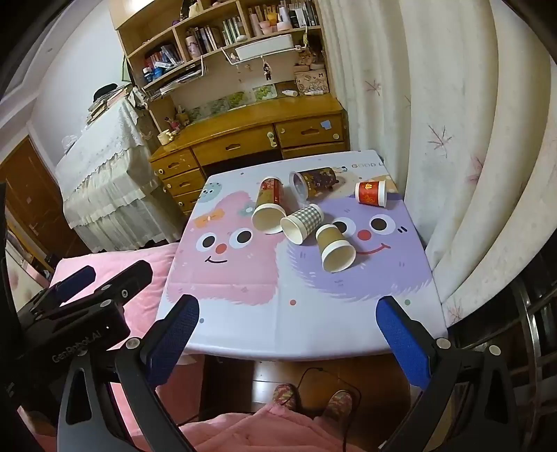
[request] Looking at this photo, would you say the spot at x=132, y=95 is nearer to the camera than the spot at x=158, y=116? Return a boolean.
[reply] True
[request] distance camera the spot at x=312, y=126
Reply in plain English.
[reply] It's roughly 117 centimeters from the lens.
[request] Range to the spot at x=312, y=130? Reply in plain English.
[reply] The spot at x=312, y=130 sits about 119 centimeters away.
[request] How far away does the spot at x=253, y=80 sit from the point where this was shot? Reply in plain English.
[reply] 144 centimeters from the camera.
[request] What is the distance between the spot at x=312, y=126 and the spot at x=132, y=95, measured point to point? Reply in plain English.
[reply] Approximately 145 centimeters.
